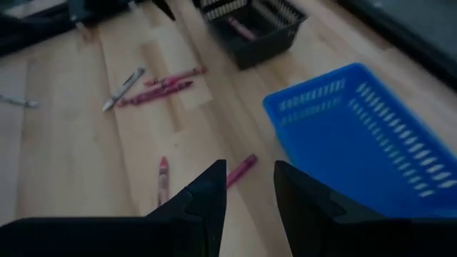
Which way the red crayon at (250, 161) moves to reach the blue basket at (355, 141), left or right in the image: right.
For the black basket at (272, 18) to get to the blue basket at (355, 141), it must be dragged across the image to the right.
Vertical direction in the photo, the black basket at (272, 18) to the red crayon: down.
